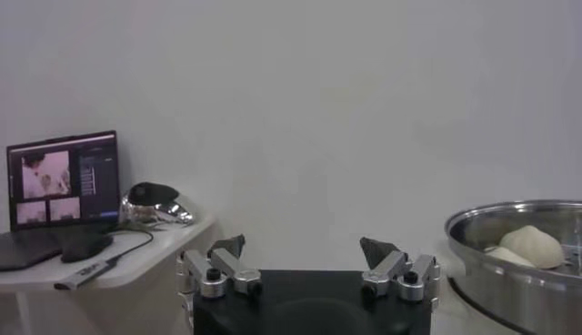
Which is closer to the camera if you compare the steamer at x=509, y=272 and the spot at pixel x=555, y=156?
=> the steamer at x=509, y=272
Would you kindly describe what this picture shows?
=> An open gripper with two metal-jointed fingers faces a plain pale wall, with a laptop and a shiny silver and black object on a white table to the left and a metal pot holding white buns to the right.
Estimate the extra distance from the camera to the spot at pixel x=202, y=86 compared with the spot at pixel x=462, y=15. Roughly is fine.
=> 0.12 metres
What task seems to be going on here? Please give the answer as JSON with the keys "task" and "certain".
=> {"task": "possibly handling the white buns in the metal pot with a gripper", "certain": false}
Is the baozi at x=532, y=244 more than 0.2 metres from where the picture was taken?
=> yes
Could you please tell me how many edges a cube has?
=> A cube has 12 edges.
Answer this for the image: the spot at pixel x=490, y=165 closer to the camera than the spot at pixel x=125, y=78?
=> yes
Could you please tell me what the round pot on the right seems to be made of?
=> It seems to be made of shiny metal, probably stainless steel.
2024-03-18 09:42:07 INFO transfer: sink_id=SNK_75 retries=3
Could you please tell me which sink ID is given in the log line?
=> The sink ID in the log line is SNK_75.
